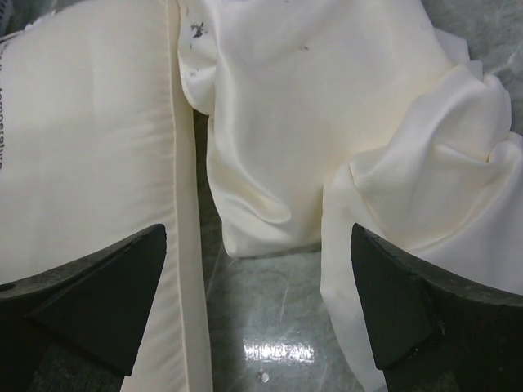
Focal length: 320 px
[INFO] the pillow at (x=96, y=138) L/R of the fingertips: left
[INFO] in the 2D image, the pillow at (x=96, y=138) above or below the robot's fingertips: above
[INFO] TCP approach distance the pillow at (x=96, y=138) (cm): 15
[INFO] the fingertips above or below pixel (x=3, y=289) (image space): above
